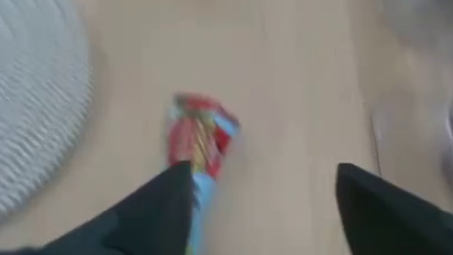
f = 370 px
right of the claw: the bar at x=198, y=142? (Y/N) N
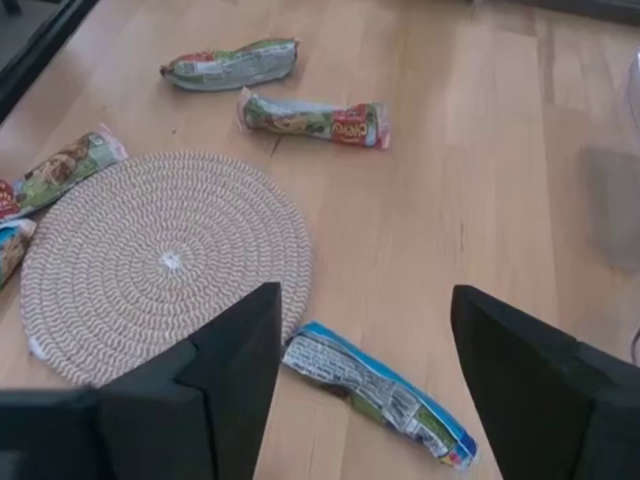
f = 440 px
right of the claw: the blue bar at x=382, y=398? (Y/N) Y
